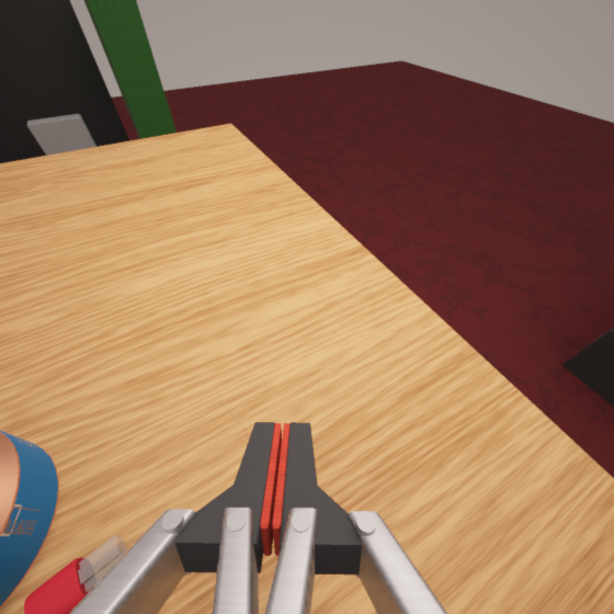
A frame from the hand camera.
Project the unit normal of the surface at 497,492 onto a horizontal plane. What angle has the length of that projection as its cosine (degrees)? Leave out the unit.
90
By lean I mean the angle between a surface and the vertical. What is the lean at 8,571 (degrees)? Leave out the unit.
0
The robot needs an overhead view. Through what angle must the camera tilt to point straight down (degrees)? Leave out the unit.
40
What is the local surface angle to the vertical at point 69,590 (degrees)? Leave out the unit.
88
